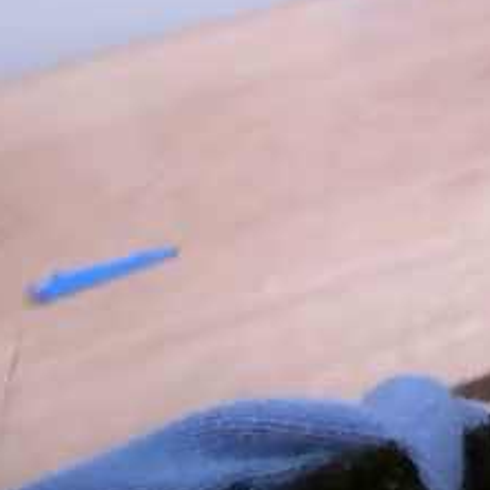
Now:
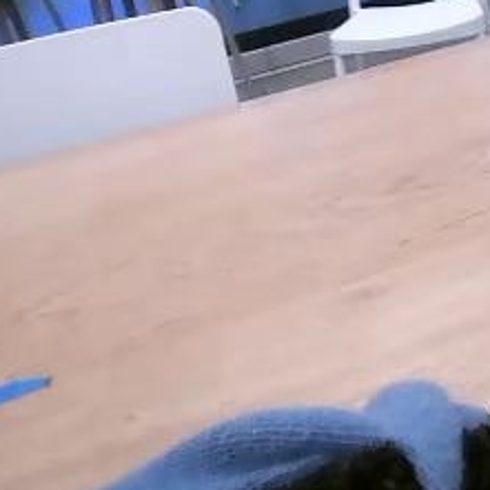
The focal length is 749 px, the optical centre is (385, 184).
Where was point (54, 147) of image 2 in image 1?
[137, 37]
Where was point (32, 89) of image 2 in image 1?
out of view
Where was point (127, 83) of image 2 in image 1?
out of view
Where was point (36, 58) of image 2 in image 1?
out of view
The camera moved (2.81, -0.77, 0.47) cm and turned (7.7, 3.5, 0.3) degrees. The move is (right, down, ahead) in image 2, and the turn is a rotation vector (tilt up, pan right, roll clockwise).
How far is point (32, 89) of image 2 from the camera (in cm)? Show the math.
Same point in image 1: out of view, so can't triangulate
Estimated depth ≈ 63.6 cm
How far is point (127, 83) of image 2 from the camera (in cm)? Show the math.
Same point in image 1: out of view, so can't triangulate
Estimated depth ≈ 67.6 cm
